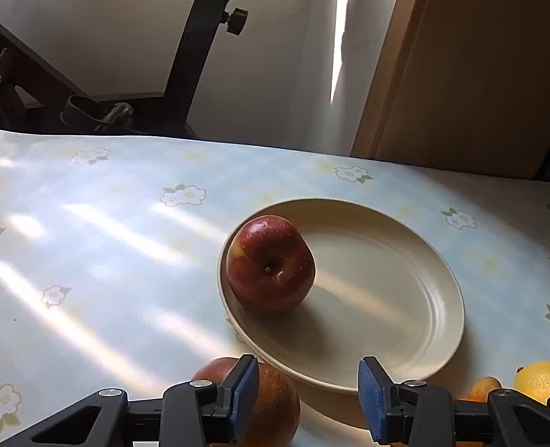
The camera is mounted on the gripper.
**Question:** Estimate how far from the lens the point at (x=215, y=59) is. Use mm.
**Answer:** 1006mm

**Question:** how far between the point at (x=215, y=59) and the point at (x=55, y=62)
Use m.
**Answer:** 0.434m

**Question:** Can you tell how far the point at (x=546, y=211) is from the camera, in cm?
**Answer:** 50.0cm

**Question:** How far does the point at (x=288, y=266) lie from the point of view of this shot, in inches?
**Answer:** 10.5in

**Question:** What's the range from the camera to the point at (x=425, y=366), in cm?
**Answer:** 26.1cm

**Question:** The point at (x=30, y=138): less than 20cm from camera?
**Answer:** No

